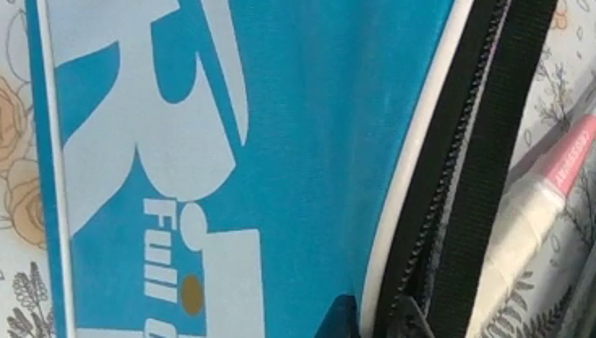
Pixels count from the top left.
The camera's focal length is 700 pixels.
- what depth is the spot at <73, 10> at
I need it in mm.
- About 246 millimetres.
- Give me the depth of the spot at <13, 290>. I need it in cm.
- 25.8 centimetres.
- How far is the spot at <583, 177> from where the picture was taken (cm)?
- Estimated at 33.1 centimetres.
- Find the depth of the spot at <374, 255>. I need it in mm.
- Estimated at 127 millimetres.
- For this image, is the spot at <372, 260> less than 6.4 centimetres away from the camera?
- no
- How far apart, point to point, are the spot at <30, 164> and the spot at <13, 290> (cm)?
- Around 4.5 centimetres.
